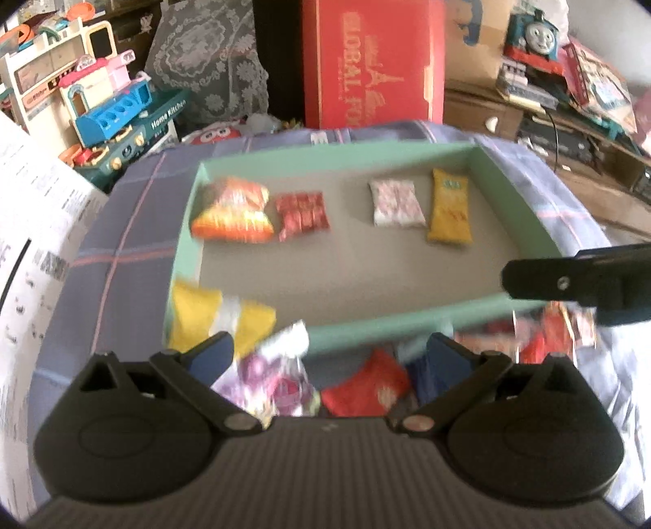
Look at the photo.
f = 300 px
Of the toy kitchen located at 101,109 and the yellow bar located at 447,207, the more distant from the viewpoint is the toy kitchen.
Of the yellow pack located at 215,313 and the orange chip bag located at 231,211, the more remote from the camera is the orange chip bag.
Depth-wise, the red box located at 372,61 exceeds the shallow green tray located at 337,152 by 22.4cm.
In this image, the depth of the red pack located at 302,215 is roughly 32.0cm.
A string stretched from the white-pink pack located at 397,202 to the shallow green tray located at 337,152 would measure 9.6cm.
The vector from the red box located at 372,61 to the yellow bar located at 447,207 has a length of 46.5cm.
